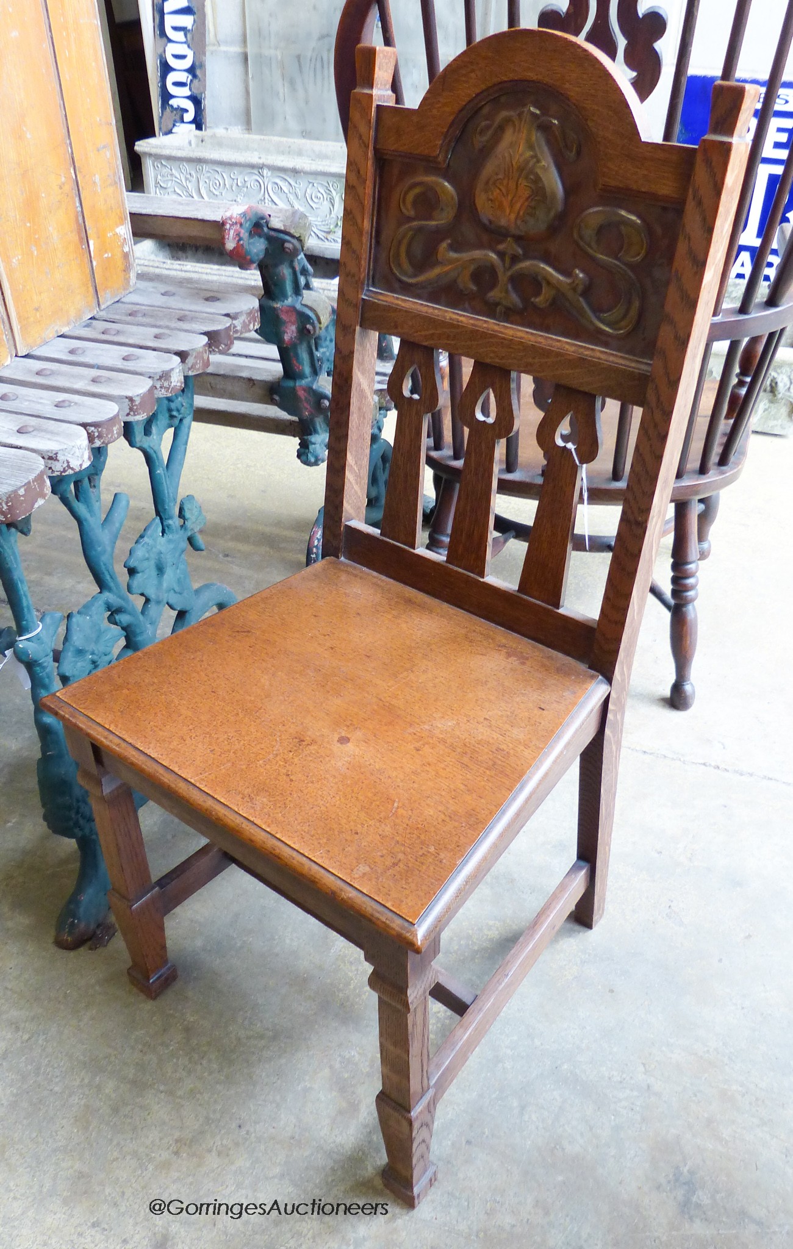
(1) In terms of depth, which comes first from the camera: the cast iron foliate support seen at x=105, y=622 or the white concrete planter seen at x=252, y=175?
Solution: The cast iron foliate support.
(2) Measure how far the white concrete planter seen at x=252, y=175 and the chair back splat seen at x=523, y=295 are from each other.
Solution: 7.4 feet.
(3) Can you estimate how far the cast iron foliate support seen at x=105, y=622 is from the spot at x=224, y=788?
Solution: 1.5 feet.
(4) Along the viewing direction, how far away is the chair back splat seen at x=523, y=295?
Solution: 3.5 feet.
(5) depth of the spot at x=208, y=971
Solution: 4.3 feet.
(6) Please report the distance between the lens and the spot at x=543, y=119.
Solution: 3.3 feet.
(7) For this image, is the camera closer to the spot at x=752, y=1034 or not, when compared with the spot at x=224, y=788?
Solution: No.
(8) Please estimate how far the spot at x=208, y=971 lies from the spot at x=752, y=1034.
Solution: 1.8 feet.
